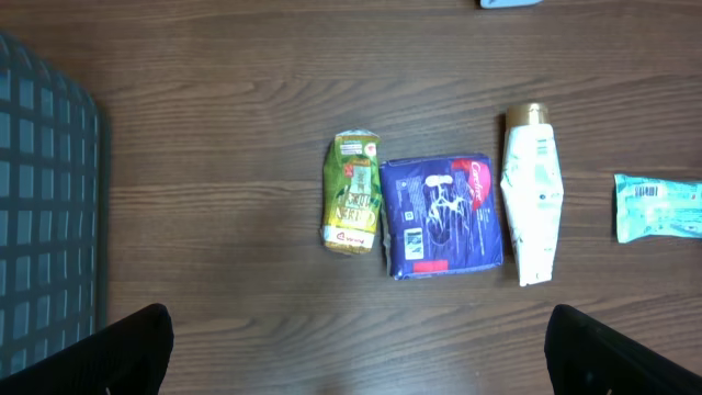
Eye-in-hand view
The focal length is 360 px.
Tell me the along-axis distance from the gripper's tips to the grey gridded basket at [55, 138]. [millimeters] 233 mm
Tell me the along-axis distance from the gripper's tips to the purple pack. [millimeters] 248 mm
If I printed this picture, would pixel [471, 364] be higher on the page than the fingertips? no
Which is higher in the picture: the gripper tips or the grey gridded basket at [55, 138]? the grey gridded basket at [55, 138]
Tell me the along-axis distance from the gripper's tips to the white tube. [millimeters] 309 mm
